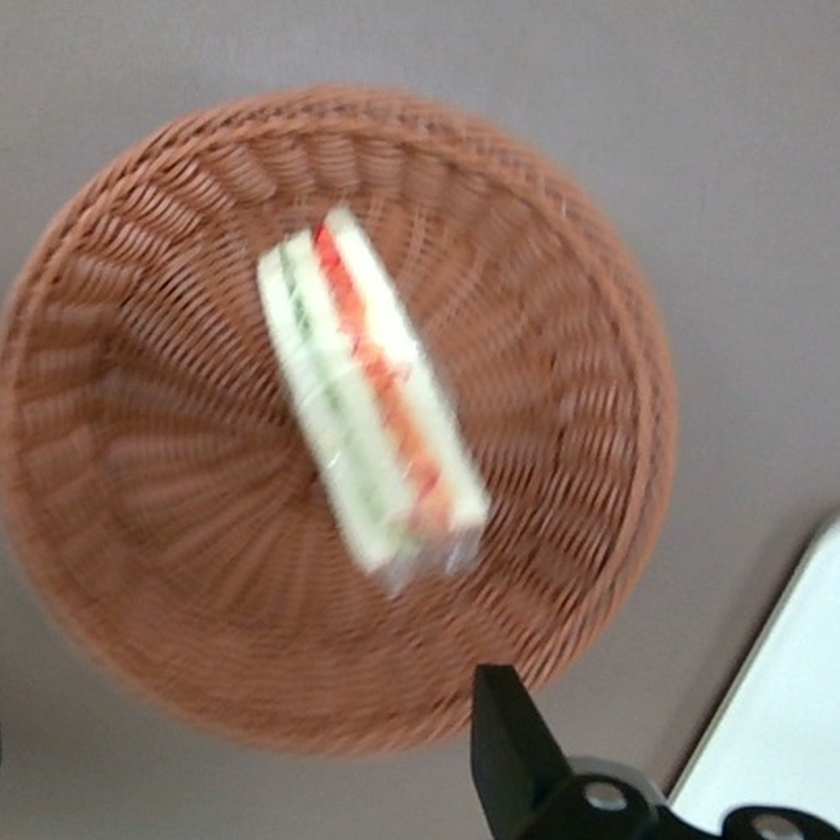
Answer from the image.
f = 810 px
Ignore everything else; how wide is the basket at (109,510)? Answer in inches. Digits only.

11.4

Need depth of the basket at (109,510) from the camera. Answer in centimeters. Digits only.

39.4

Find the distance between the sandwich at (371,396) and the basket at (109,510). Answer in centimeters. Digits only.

16.6

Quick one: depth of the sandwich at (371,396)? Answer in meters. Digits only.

0.290

